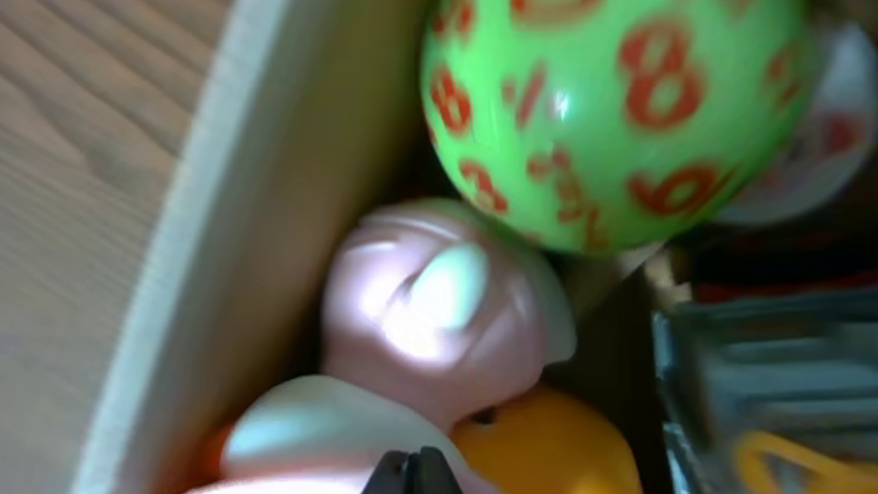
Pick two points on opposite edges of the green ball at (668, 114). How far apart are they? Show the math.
Actual size ≈ 5.9 cm
Opposite edges: (426, 114), (800, 114)
Apparent size = 800 - 426 = 374 px
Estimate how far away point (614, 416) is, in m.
0.162
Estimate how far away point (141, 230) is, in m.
0.188
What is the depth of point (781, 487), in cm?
8.3
